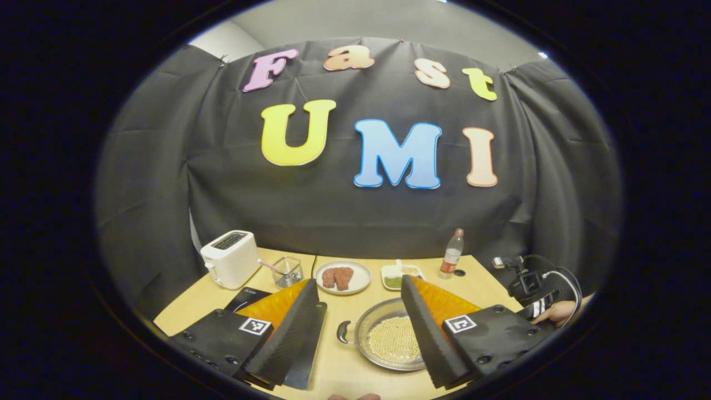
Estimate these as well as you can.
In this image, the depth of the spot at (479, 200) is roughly 69.9 centimeters.
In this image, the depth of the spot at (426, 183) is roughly 69.9 centimeters.
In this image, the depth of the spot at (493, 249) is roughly 76.3 centimeters.
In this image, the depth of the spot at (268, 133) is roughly 68.1 centimeters.
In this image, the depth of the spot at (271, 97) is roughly 66.0 centimeters.
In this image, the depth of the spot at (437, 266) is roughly 69.2 centimeters.
